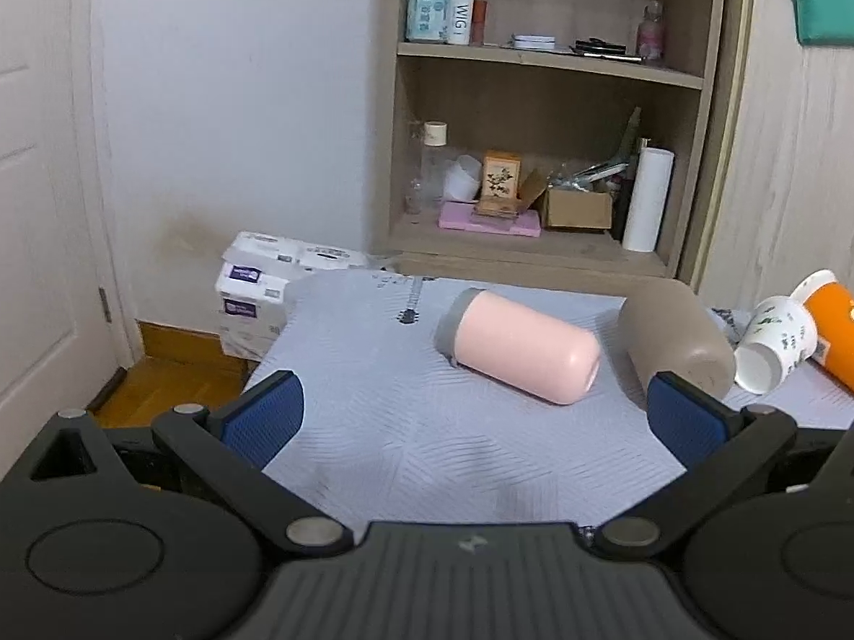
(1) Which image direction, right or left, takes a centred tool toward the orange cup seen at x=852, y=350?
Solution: Right
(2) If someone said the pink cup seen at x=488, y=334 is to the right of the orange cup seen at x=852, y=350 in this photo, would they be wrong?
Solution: Yes
